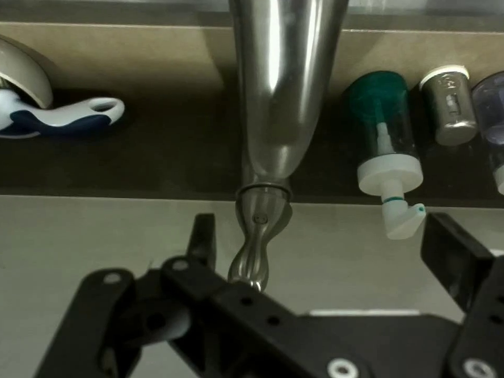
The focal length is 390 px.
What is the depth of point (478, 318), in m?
0.085
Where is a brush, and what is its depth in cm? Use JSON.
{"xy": [46, 115], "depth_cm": 39.0}
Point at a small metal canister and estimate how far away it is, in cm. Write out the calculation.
Pixel: (449, 104)
Endpoints: (440, 67), (462, 143)
Apparent size = sqrt((462 - 440)^2 + (143 - 67)^2) = 79 px
True size ≈ 7.9 cm
Distance from the camera = focal length * true size / apparent size = 390 * 7.9 / 79 = 39.0 cm
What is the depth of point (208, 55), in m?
0.384
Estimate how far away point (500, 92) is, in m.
0.386
